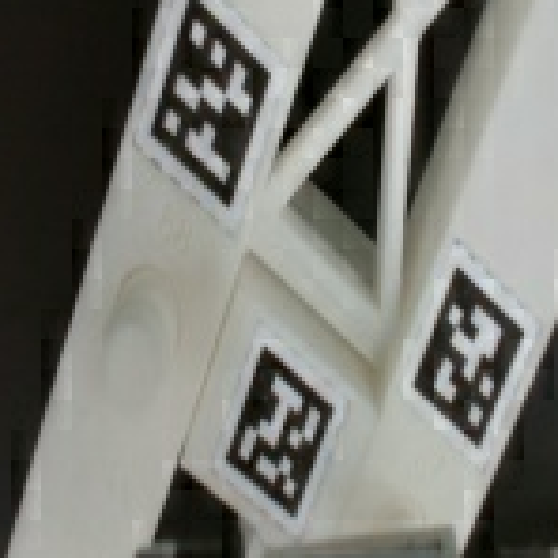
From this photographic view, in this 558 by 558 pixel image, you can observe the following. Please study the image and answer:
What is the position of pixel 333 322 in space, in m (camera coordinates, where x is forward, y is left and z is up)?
(0.158, -0.015, -0.007)

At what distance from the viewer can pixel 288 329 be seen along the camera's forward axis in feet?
0.495

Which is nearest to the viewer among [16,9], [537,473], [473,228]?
[473,228]

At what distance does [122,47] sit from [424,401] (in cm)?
14.3

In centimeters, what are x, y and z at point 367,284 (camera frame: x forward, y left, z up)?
(16.4, -2.5, -0.1)

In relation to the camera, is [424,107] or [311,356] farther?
[424,107]

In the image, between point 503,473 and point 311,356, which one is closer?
point 311,356

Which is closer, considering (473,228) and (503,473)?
(473,228)

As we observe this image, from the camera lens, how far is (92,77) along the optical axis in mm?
234

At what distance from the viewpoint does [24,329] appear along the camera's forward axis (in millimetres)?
253

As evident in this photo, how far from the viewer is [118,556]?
16.0 cm

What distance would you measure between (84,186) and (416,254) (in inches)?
5.55

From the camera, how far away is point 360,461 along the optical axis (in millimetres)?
156

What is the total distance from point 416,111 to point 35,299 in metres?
0.160

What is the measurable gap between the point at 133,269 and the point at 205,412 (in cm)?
2.7

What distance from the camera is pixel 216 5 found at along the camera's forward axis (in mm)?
139

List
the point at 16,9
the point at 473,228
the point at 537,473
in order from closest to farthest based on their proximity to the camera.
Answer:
1. the point at 473,228
2. the point at 16,9
3. the point at 537,473

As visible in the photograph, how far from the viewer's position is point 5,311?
25.2cm

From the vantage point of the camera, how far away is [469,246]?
0.145 metres

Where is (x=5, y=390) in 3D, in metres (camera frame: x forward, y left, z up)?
(0.259, 0.114, -0.026)

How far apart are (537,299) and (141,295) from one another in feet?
0.318

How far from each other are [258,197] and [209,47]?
23 mm

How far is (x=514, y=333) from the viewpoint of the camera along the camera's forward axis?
0.149 metres
